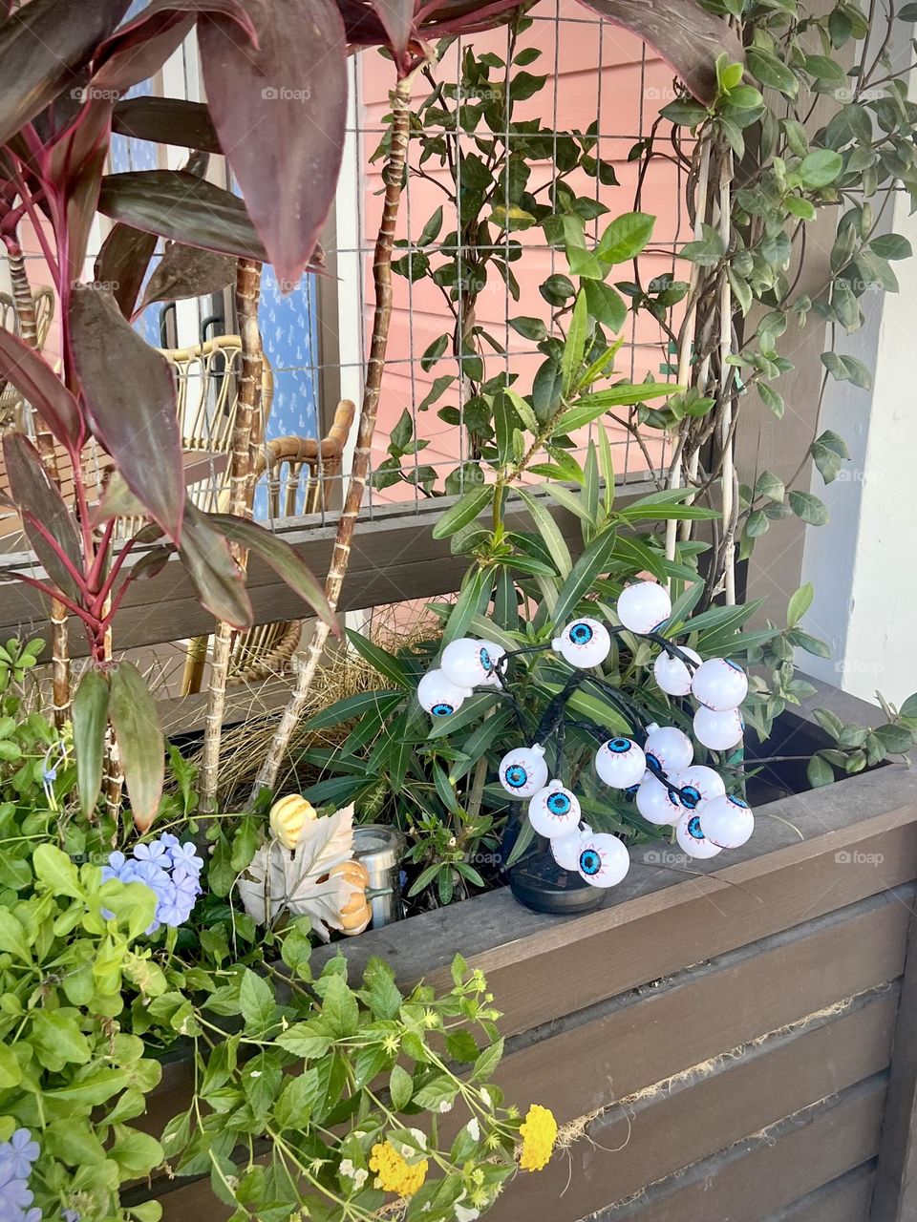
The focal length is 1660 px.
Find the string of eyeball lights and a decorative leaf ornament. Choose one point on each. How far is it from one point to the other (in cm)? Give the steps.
String of eyeball lights: pixel (615, 755), depth ≈ 172.6 cm
Decorative leaf ornament: pixel (305, 875), depth ≈ 172.0 cm
Gap across the image ≈ 34.6 cm
Depth gap = 172.6 − 172.0 = 0.6 cm
Total distance = √(gap across the image² + depth gap²) = √(34.6² + 0.6²) = 34.6 cm
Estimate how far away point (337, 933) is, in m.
1.796
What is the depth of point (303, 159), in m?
1.232
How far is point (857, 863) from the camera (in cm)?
207.0
